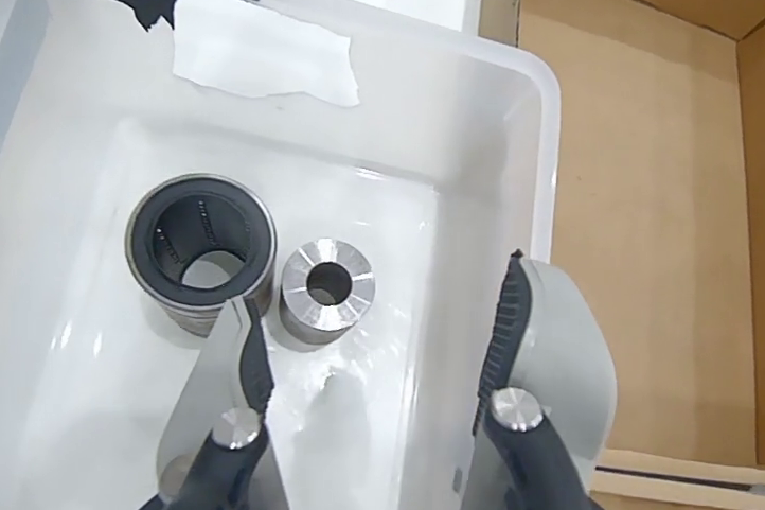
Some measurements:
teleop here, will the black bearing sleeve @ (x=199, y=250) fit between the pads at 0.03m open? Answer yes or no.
No
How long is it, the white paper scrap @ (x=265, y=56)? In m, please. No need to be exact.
0.07m
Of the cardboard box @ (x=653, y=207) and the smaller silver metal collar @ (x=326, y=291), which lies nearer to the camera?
The smaller silver metal collar
